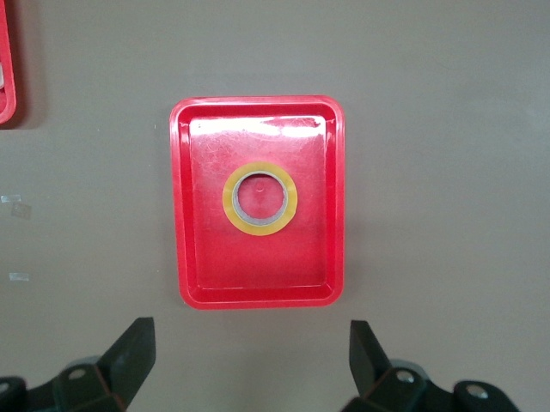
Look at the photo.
Input: How far is the tape at (x=251, y=225) in front of your fingers, counting only the direction they point?
Output: 337 mm
Input: Test item: indicate whether the tape at (x=251, y=225) is located left or right of the gripper.
Output: left
